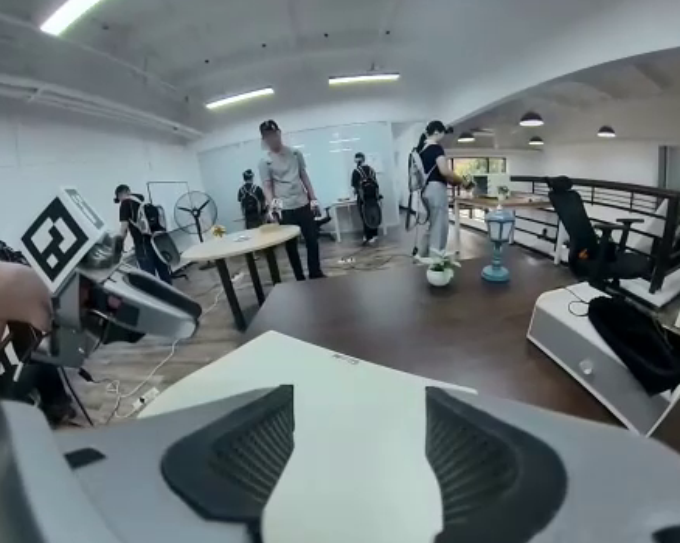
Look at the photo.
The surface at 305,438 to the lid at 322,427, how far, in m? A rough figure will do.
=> 0.02 m
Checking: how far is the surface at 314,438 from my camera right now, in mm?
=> 222 mm
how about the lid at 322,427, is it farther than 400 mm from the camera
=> nope
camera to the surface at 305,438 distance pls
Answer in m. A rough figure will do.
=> 0.22 m
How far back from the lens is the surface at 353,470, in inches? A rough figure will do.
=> 8 in
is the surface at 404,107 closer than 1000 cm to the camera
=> yep
